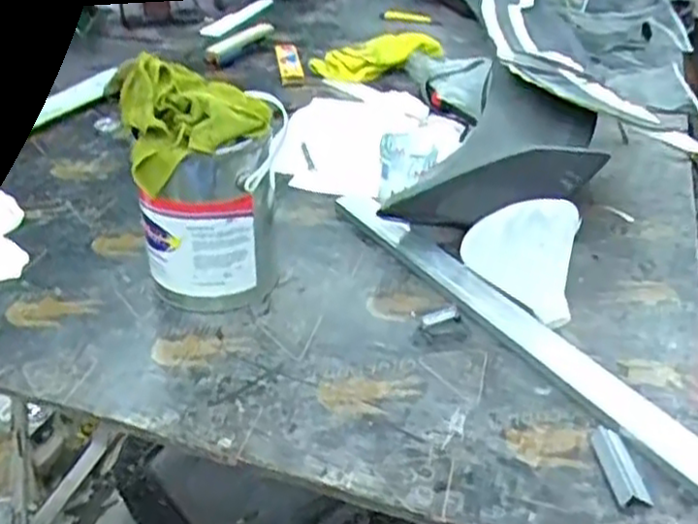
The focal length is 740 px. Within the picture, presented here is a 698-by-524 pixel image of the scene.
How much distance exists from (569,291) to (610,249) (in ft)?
0.390

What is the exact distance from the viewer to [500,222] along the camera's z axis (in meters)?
0.883

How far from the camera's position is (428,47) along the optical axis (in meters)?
1.738

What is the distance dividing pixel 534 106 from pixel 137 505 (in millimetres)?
1131

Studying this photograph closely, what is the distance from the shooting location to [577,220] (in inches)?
35.83

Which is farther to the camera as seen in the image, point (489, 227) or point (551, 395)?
point (489, 227)

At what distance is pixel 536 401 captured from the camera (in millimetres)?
773

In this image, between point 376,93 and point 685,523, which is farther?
point 376,93

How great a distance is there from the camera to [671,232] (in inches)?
42.62

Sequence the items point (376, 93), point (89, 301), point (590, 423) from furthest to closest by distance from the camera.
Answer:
1. point (376, 93)
2. point (89, 301)
3. point (590, 423)

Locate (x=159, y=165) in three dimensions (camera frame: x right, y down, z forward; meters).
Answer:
(-0.211, -0.107, 0.818)

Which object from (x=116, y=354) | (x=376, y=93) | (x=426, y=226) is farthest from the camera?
(x=376, y=93)

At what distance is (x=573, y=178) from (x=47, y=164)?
86.1 centimetres

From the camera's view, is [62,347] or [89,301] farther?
[89,301]

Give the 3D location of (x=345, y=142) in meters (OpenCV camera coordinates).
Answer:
(-0.006, -0.217, 1.335)

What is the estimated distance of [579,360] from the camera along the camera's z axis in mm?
846

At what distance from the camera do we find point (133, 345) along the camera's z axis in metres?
0.848

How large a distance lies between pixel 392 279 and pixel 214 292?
23.9 cm

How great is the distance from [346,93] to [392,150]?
552mm

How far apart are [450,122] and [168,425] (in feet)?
2.980

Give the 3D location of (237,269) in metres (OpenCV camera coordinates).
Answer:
(-0.134, 0.009, 0.891)

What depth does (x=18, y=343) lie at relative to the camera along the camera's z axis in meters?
0.851

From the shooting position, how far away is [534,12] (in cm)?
217.0
